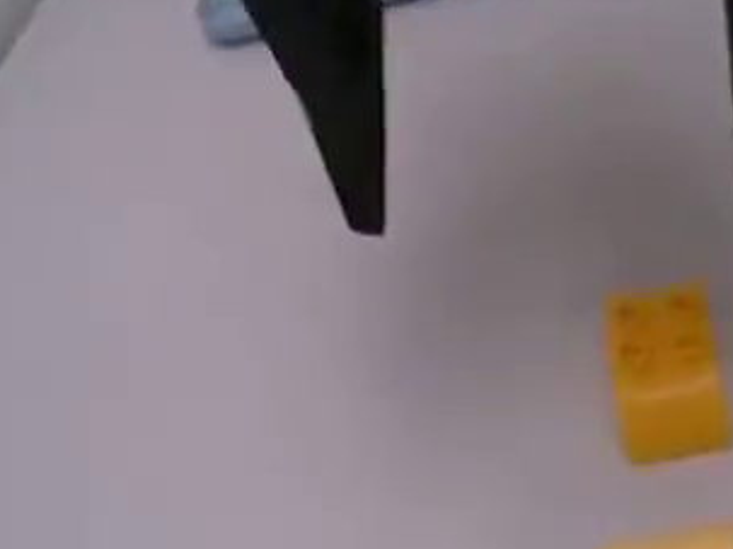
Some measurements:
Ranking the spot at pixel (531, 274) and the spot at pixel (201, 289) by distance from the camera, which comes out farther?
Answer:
I'd go with the spot at pixel (201, 289).
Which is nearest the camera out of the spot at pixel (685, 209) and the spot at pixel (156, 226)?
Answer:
Should be the spot at pixel (685, 209).
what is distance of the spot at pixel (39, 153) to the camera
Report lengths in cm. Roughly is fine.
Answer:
56cm from the camera.
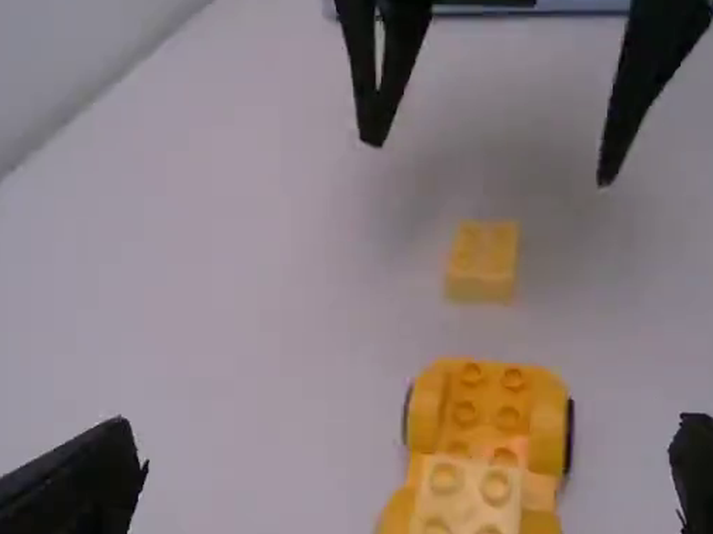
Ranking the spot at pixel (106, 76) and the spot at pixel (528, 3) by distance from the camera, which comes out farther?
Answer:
I'd go with the spot at pixel (106, 76).
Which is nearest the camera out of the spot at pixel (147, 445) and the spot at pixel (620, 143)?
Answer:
Should be the spot at pixel (620, 143).
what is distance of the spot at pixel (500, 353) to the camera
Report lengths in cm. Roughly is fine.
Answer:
24cm from the camera.
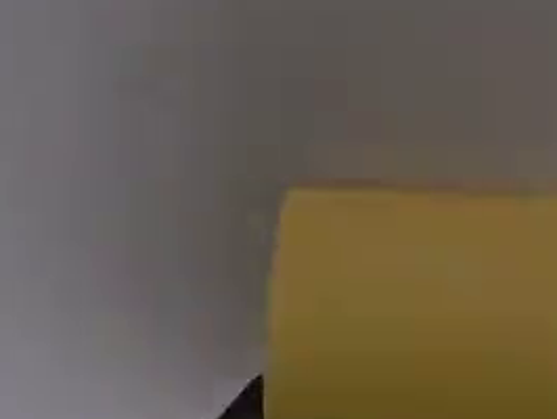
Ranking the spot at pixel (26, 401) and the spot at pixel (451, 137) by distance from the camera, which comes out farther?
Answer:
I'd go with the spot at pixel (26, 401).
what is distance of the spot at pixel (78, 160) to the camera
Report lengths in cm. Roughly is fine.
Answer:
9cm from the camera.
